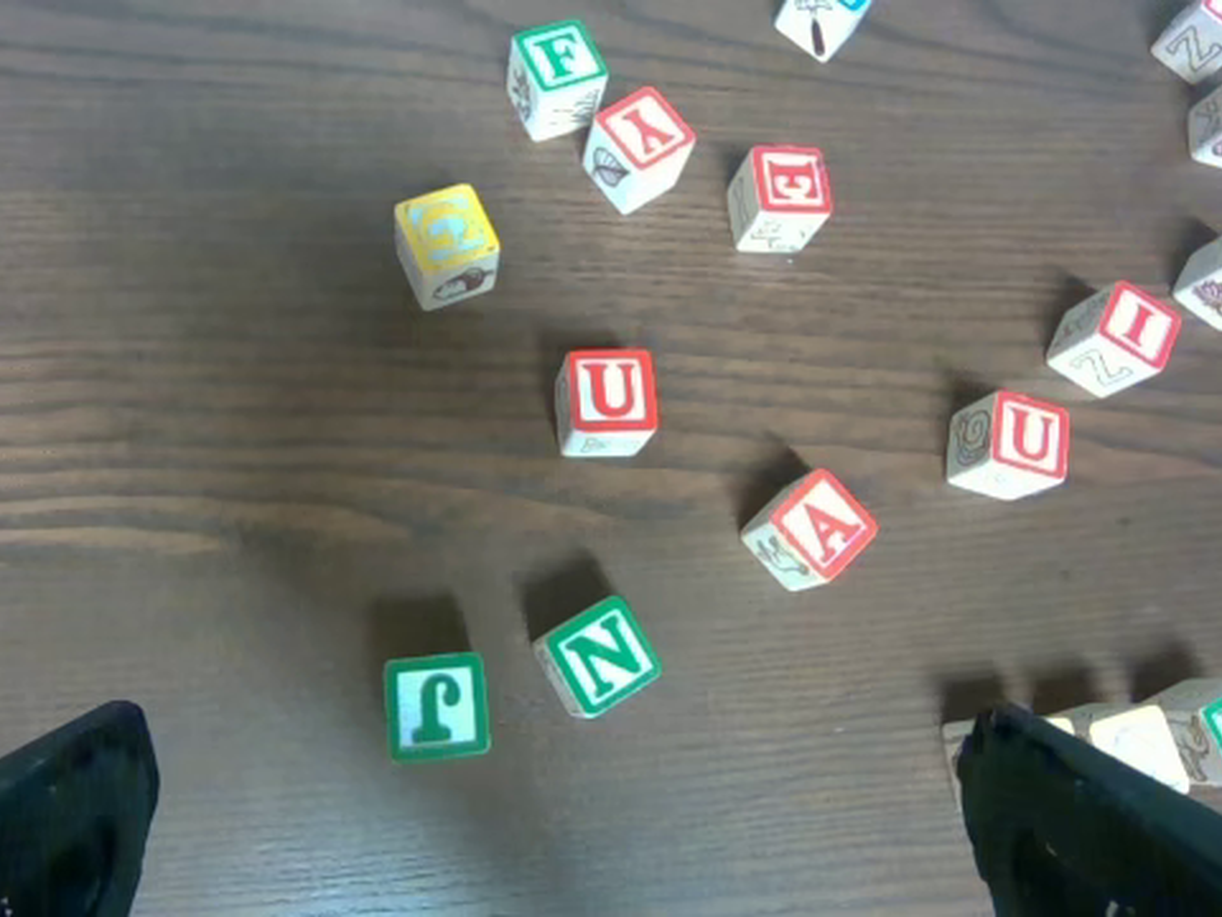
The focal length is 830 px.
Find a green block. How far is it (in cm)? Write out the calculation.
Pixel: (434, 683)
Edges: (432, 658), (442, 757)
Size in the image = √((442 - 432)² + (757 - 658)²) = 100 px
Real size ≈ 2.9 cm
Distance = focal length × real size / size in the image = 830 × 2.9 / 100 = 24.1 cm
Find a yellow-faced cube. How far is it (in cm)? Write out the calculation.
Pixel: (446, 230)
Edges: (430, 193), (464, 297)
Size in the image = √((464 - 430)² + (297 - 193)²) = 109 px
Real size ≈ 3.9 cm
Distance = focal length × real size / size in the image = 830 × 3.9 / 109 = 29.7 cm
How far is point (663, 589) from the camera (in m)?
0.302
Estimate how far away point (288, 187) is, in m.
0.326
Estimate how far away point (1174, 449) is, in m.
0.350
